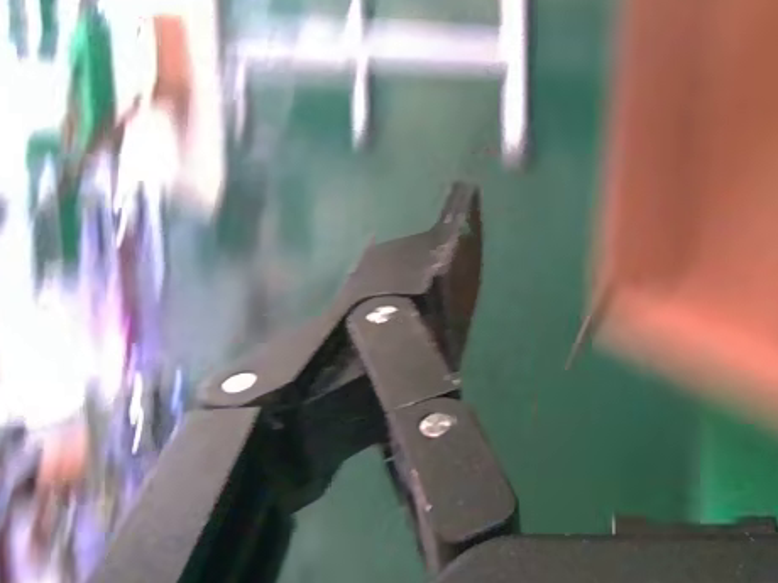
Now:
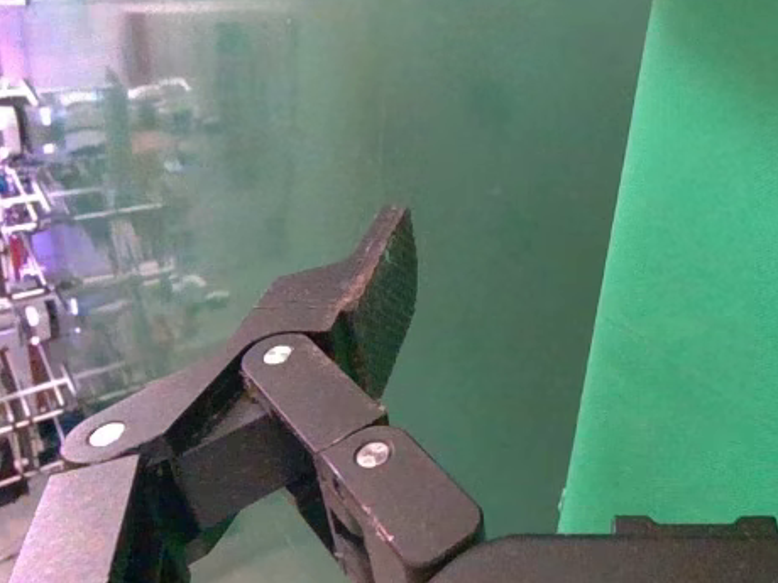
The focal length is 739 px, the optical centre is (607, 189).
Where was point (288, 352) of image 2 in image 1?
on the gripper
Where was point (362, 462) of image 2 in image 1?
on the gripper
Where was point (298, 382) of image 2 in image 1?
on the gripper
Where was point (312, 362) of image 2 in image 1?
on the gripper
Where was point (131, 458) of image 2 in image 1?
on the gripper
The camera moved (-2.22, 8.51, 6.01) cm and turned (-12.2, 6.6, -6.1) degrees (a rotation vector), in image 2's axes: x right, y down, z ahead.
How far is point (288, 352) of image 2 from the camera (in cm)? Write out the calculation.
Match in image 1: it moves with the camera, so can't triangulate
Estimated depth ≈ 10.5 cm
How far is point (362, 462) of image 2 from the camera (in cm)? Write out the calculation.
Match in image 1: it moves with the camera, so can't triangulate
Estimated depth ≈ 8.5 cm
